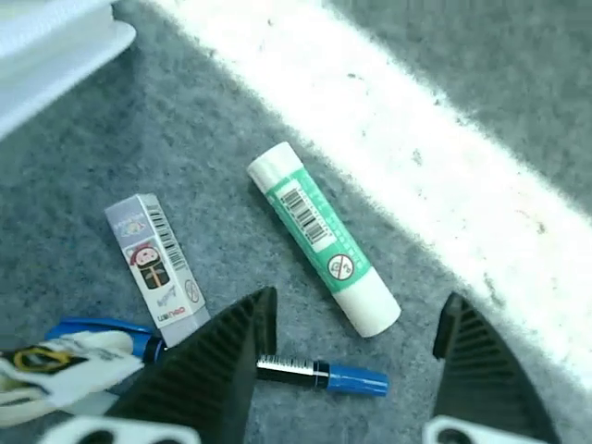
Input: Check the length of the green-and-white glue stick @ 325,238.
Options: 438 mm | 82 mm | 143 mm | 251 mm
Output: 82 mm
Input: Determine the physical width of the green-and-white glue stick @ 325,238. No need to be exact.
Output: 19 mm.
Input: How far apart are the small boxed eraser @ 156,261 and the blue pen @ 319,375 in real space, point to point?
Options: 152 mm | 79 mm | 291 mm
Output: 79 mm
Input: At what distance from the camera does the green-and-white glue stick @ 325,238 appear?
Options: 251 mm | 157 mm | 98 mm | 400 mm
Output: 157 mm
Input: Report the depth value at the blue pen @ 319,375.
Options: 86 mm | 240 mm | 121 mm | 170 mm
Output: 170 mm
